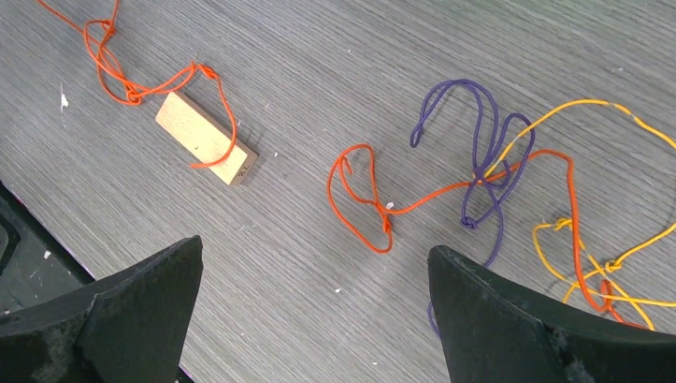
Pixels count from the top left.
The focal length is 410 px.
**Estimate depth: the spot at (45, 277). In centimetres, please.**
32.9 centimetres

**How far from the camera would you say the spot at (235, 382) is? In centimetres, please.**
27.6 centimetres

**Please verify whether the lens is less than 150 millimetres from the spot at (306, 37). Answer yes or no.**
no

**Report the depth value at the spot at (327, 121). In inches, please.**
9.9 inches

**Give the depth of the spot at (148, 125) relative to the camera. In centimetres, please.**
29.4 centimetres

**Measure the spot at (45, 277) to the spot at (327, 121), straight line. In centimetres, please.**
28.1 centimetres

